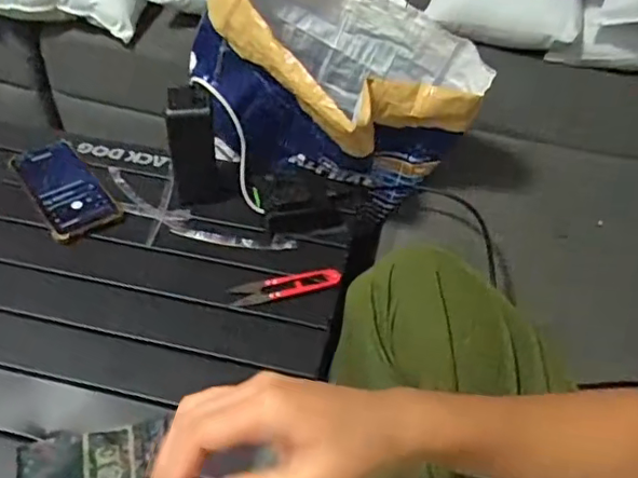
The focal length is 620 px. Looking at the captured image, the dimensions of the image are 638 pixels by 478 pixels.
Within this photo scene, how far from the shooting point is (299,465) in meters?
0.290

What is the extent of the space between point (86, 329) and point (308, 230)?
262 millimetres

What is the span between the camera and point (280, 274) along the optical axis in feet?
2.156

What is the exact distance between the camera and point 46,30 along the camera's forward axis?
1077 mm

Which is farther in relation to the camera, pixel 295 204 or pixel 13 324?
pixel 295 204

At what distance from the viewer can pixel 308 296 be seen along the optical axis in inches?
25.31

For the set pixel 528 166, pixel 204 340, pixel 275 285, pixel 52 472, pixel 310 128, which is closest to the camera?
pixel 52 472

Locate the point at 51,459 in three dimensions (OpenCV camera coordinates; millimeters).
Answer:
(-211, 174, 478)

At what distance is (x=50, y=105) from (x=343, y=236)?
79.3 cm

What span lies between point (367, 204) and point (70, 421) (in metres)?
0.420

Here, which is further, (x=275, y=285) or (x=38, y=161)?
(x=38, y=161)

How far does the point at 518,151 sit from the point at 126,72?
702 mm

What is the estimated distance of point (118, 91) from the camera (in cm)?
117.0

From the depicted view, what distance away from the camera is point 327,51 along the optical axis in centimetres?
81.8

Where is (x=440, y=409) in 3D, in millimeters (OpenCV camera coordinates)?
(67, 93, 338)

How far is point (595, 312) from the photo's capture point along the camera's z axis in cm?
79.0

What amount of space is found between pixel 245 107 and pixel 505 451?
52.8 cm

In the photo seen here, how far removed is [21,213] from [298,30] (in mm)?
406

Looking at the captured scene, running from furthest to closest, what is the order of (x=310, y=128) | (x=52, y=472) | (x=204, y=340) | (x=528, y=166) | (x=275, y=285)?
(x=528, y=166), (x=310, y=128), (x=275, y=285), (x=204, y=340), (x=52, y=472)

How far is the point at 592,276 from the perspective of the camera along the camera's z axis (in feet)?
2.592

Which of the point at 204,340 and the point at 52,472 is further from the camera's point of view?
the point at 204,340

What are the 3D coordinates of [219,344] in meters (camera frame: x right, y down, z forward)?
(-0.096, 0.101, 0.587)

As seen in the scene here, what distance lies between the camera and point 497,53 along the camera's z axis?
3.772 feet
